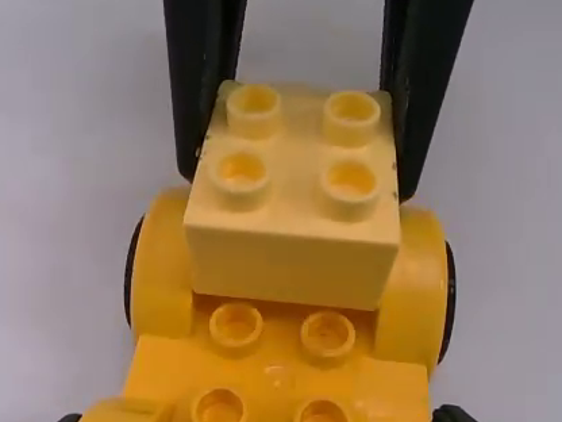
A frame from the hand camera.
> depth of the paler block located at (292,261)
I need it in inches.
3.3 inches.
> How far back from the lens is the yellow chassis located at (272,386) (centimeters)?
8.8 centimeters.
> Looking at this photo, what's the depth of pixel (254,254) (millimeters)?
82 millimeters.
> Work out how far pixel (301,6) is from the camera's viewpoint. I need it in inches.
8.5 inches.
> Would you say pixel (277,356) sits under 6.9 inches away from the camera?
Yes.
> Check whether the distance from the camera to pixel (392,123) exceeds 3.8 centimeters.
Yes.
